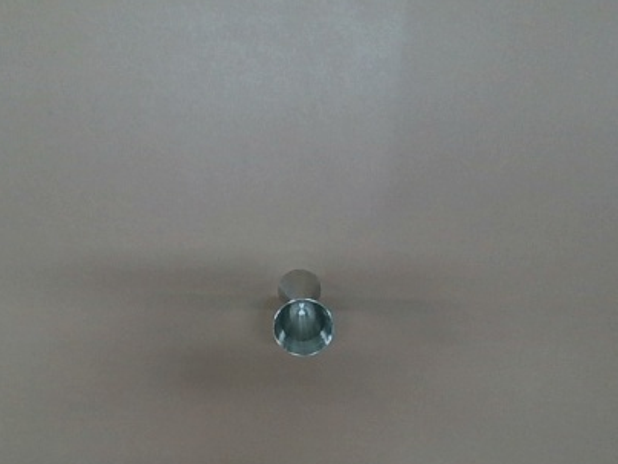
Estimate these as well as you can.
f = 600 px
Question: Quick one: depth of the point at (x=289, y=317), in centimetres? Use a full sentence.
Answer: The point at (x=289, y=317) appears at a camera distance of 50.9 cm.

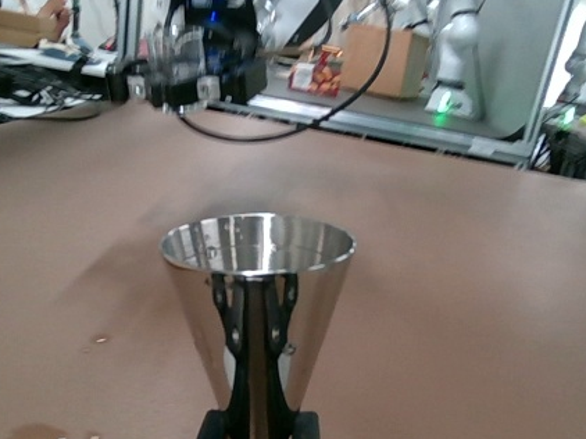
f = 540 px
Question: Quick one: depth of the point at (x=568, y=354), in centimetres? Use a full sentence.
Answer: The point at (x=568, y=354) appears at a camera distance of 41.7 cm.

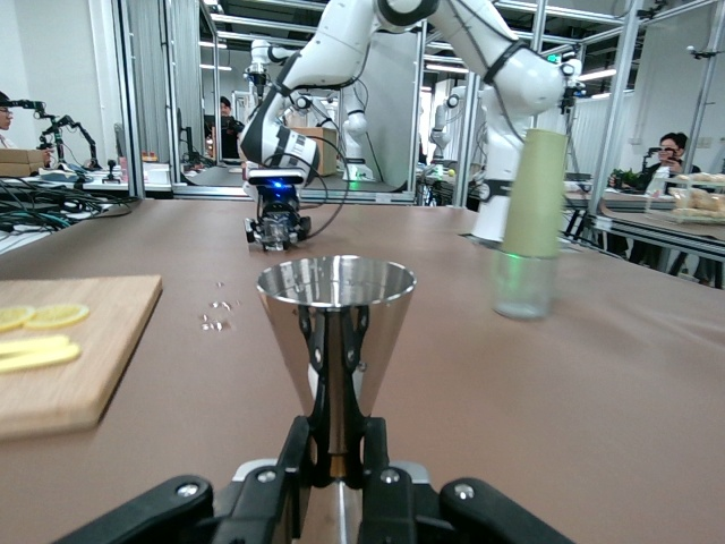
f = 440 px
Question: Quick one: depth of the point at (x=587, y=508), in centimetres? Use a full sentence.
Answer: The point at (x=587, y=508) appears at a camera distance of 26.2 cm.

